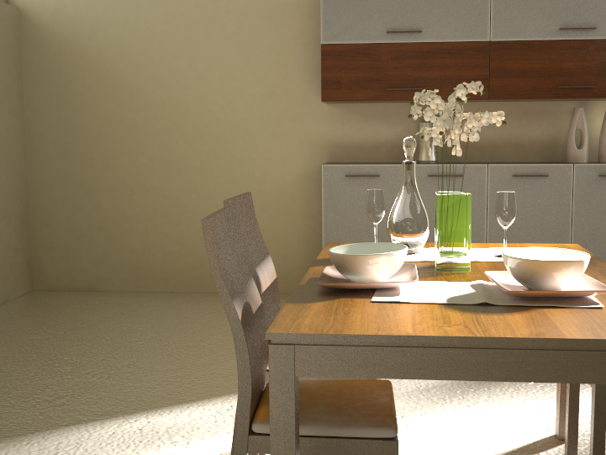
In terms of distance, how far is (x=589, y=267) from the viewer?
7.91 feet

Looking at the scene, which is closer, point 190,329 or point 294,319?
point 294,319

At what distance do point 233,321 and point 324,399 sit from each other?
0.38 m

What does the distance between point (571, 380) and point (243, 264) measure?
3.33ft

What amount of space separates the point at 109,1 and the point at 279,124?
1586 millimetres

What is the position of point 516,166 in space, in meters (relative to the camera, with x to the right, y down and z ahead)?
(1.47, -0.42, 5.09)

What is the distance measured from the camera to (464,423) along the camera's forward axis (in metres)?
3.17

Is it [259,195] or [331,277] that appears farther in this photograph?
[259,195]

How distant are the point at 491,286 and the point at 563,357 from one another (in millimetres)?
531

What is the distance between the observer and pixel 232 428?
3.16 metres

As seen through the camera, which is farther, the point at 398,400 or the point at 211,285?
the point at 211,285

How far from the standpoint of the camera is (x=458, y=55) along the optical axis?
5.05 meters

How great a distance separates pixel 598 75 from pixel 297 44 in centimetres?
214

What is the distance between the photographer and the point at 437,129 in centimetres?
226

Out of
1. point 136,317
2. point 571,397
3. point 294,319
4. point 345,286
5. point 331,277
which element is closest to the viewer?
point 294,319

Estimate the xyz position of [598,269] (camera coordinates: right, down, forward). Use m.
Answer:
(0.96, 0.14, 2.38)

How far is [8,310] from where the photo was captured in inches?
212

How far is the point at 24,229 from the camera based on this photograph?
5.89 m

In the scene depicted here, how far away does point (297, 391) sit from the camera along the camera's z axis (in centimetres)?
172

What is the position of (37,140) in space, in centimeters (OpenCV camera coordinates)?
(-207, -68, 588)

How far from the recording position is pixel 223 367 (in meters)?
3.99

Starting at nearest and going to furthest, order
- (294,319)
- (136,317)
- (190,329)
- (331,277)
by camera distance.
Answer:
(294,319), (331,277), (190,329), (136,317)

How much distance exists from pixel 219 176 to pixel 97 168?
97cm
